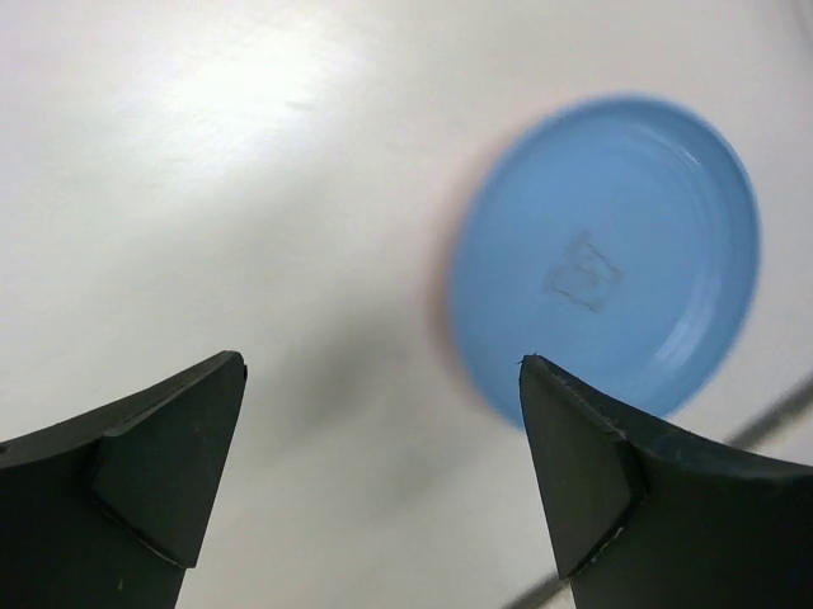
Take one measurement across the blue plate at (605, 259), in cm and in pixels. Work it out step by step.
Real size ≈ 19.7 cm
Opposite edges: (451, 270), (759, 248)
Apparent size = √((759 − 451)² + (270 − 248)²) = 309 px
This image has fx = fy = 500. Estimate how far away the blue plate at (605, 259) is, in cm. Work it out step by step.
Depth = focal length × real size / apparent size = 500 × 19.7 / 309 = 31.9 cm
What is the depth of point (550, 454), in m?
0.118
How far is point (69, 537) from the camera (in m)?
0.074
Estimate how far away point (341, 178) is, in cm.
27.6
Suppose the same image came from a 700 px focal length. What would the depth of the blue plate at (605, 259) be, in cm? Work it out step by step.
Depth = focal length × real size / apparent size = 700 × 19.7 / 309 = 44.6 cm
